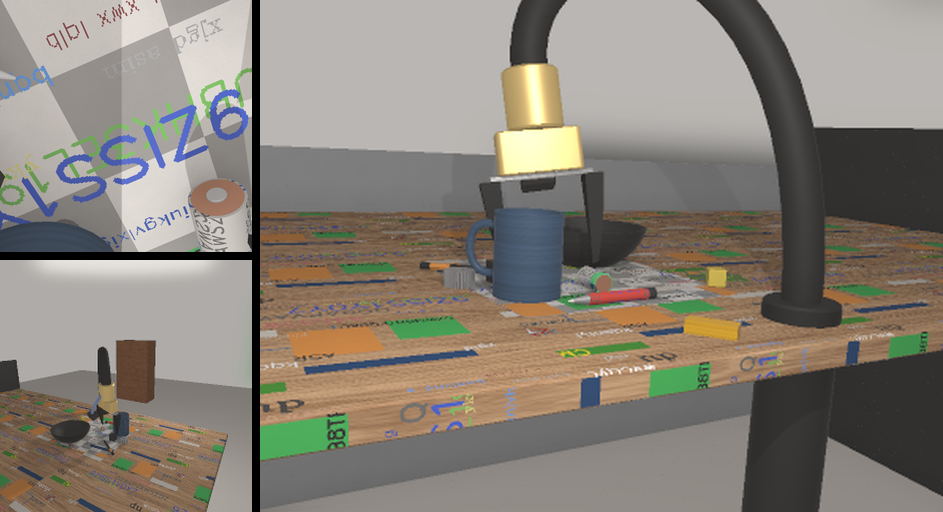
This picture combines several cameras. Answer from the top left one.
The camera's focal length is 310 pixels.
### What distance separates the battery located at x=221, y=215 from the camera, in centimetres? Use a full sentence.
The battery located at x=221, y=215 has a depth from the camera of 12.5 cm.

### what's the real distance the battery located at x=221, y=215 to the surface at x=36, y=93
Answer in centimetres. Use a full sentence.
Measured in 3D, the distance from the battery located at x=221, y=215 to the surface at x=36, y=93 is 8.9 cm.

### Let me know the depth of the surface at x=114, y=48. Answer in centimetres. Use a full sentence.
The picture puts the surface at x=114, y=48 at a depth of 11.6 cm.

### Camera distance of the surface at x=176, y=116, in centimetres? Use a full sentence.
The z-distance from the camera to the surface at x=176, y=116 is 13.1 cm.

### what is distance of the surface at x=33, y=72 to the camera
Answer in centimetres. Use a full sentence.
From where the picture was taken, the surface at x=33, y=72 is about 11.6 cm away.

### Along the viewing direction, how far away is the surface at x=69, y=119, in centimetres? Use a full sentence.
Relative to the camera, the surface at x=69, y=119 sits at a depth of 12.5 cm.

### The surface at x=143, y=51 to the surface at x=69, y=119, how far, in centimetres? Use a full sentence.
The 3D distance between the surface at x=143, y=51 and the surface at x=69, y=119 comes to 4.0 cm.

